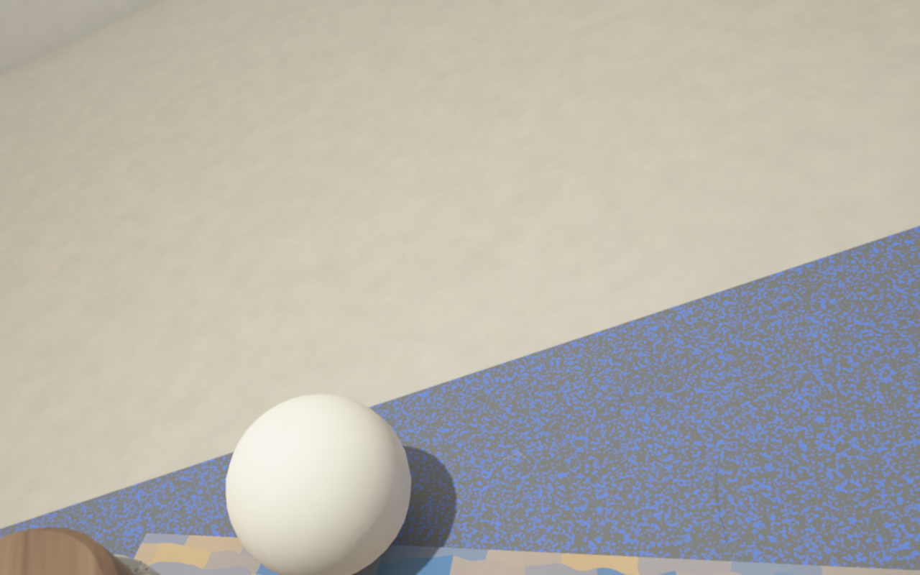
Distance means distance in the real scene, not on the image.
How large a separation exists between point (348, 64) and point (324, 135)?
1.023ft

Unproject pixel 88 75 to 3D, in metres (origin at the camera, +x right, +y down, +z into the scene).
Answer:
(-1.211, -0.692, 2.854)

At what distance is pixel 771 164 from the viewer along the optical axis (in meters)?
1.448

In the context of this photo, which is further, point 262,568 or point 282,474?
point 262,568

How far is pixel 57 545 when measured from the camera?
0.186 metres

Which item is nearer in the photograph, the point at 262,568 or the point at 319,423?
the point at 319,423

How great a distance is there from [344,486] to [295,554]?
0.029 meters

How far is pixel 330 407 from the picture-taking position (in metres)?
0.309

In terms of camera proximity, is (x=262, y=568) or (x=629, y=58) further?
(x=629, y=58)

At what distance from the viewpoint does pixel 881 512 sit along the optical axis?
0.280 m

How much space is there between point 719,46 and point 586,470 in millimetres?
1581

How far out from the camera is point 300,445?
29.4 cm

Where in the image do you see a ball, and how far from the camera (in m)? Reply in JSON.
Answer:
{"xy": [318, 486], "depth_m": 0.289}

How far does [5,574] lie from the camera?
7.30 inches

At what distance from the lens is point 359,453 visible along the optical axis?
0.977 ft

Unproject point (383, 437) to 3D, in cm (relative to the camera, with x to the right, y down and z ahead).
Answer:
(-2.7, 5.3, 31.0)

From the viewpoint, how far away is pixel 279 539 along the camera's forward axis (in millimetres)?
291

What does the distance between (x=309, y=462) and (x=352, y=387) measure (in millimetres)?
1138
